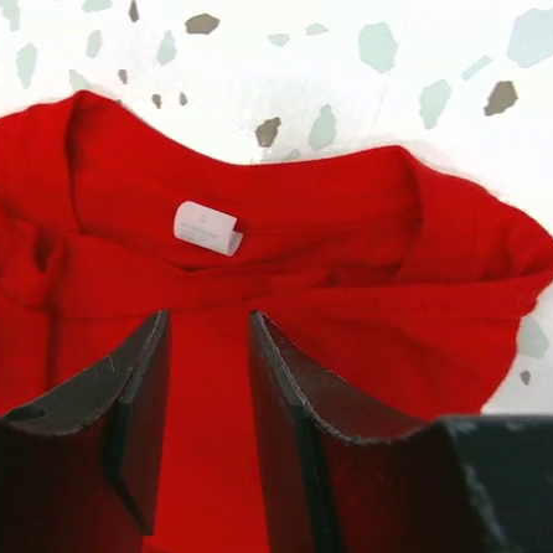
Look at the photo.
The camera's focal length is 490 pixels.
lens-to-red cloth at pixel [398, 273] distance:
17 centimeters
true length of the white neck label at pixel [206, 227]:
3 centimeters
